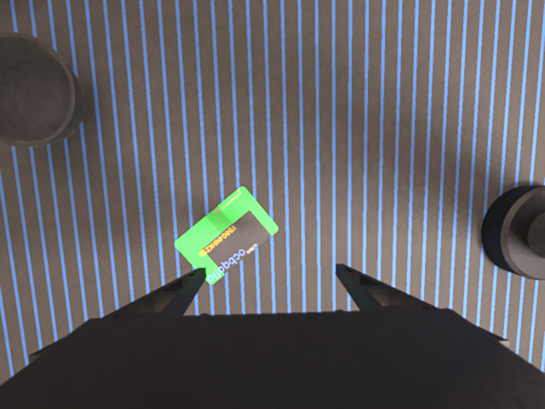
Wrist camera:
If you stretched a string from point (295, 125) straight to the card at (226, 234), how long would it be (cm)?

~12.1 centimetres

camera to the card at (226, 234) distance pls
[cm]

~19.2 centimetres

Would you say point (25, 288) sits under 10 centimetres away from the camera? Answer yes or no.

no

